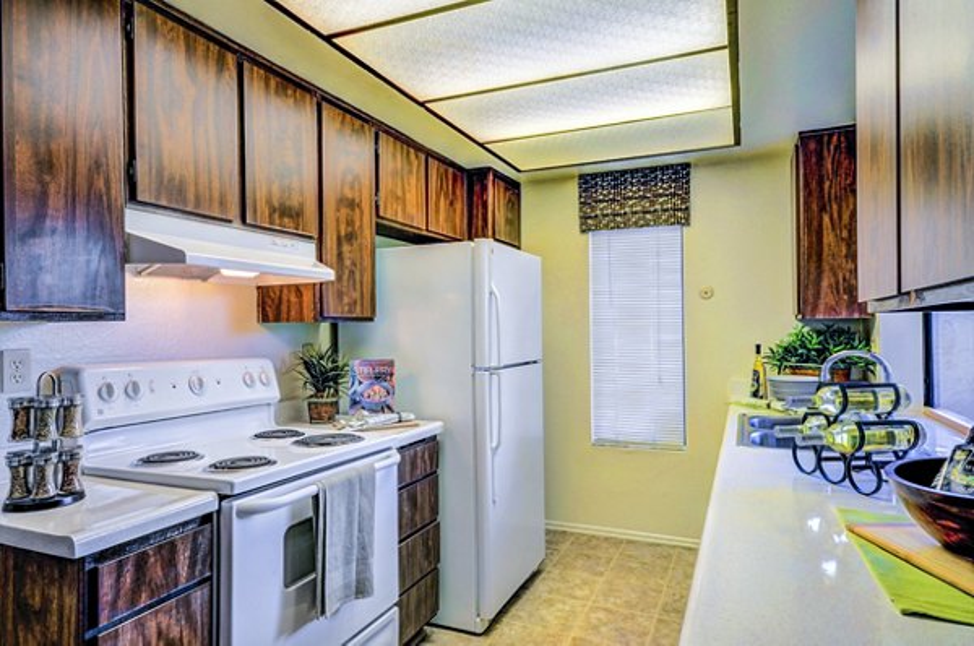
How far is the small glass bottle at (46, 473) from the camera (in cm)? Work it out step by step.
Opposite edges: (43, 452), (44, 499)
True size ≈ 11.2 cm
Size in the image = √((44 − 43)² + (499 − 452)²) = 47 px
Focal length ≈ 590 px
Depth = focal length × true size ÷ size in the image = 590 × 11.2 ÷ 47 = 140.6 cm
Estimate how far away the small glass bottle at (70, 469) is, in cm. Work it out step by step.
Opposite edges: (69, 448), (72, 495)
True size ≈ 11.6 cm
Size in the image = √((72 − 69)² + (495 − 448)²) = 47 px
Depth = focal length × true size ÷ size in the image = 590 × 11.6 ÷ 47 = 145.6 cm
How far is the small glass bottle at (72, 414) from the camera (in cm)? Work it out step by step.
Opposite edges: (70, 395), (71, 438)
True size ≈ 10.9 cm
Size in the image = √((71 − 70)² + (438 − 395)²) = 43 px
Depth = focal length × true size ÷ size in the image = 590 × 10.9 ÷ 43 = 149.6 cm
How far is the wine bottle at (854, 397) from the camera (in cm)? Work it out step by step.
Opposite edges: (811, 400), (909, 398)
True size ≈ 26.7 cm
Size in the image = √((909 − 811)² + (400 − 398)²) = 98 px
Depth = focal length × true size ÷ size in the image = 590 × 26.7 ÷ 98 = 160.7 cm
